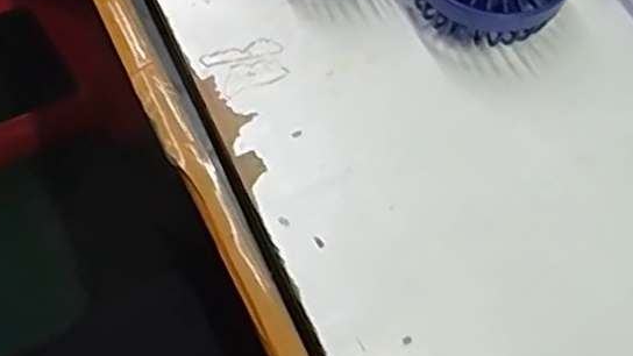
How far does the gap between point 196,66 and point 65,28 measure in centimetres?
68.6

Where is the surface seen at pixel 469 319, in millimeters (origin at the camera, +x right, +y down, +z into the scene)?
(73, 68, 391)

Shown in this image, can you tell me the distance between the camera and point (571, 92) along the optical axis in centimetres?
44.1

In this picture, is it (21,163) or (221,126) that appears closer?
(221,126)

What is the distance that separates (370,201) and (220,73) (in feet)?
0.370

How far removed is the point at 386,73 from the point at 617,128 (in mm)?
128

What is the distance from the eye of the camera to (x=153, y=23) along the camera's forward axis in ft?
1.501

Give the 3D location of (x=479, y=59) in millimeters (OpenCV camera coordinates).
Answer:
(93, -69, 442)

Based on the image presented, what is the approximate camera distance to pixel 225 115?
42.3 centimetres

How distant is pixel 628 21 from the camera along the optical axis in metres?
0.463

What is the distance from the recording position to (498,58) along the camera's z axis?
17.44 inches

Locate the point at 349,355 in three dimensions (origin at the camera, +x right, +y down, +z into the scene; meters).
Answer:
(0.015, 0.085, 0.383)

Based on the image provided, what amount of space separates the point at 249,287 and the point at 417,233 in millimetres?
94

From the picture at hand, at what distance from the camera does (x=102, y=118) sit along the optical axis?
1104 mm

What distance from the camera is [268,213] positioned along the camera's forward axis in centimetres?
40.5

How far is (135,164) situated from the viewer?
1.130m

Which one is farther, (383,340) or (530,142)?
(530,142)

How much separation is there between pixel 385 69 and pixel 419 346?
153mm

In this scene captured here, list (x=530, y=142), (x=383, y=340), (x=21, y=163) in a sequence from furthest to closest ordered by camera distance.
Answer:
(x=21, y=163) → (x=530, y=142) → (x=383, y=340)

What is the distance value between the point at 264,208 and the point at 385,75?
0.347 feet

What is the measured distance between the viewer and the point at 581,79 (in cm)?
44.5

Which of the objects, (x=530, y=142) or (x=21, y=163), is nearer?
(x=530, y=142)

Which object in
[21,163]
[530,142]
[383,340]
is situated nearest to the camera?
[383,340]
